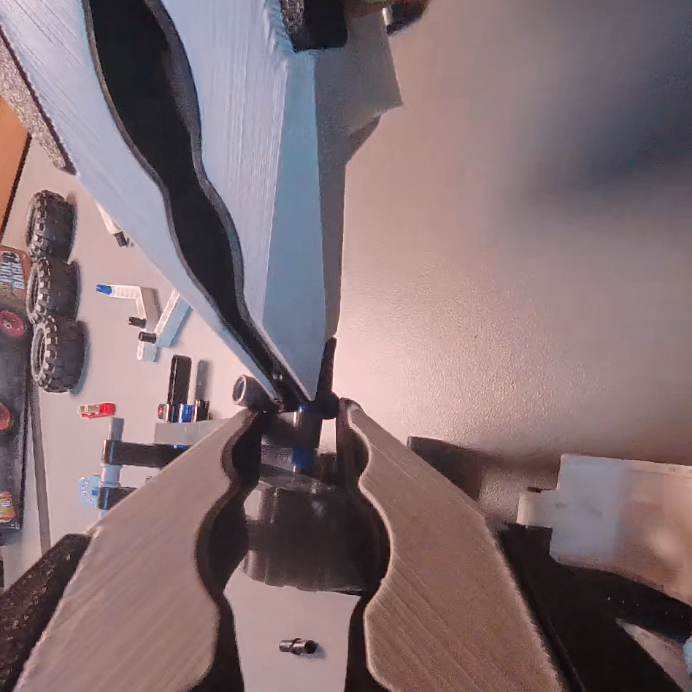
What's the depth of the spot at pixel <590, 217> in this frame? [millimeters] 150 millimeters
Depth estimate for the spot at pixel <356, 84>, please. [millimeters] 134 millimeters
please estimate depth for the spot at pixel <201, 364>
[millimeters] 285 millimeters
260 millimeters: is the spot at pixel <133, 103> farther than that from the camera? No
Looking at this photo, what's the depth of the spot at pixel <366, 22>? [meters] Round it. 0.13 meters
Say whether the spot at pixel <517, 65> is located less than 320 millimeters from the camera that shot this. Yes
